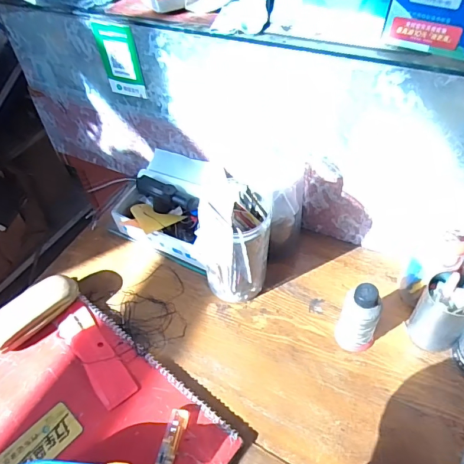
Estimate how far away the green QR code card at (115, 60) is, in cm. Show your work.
Edges: (91, 22), (146, 98)
Physical size ≈ 16.0 cm
Size in pixels = √((146 − 91)² + (98 − 22)²) = 94 px
Focal length ≈ 410 px
Depth = focal length × physical size / size in pixels = 410 × 16.0 / 94 = 69.8 cm
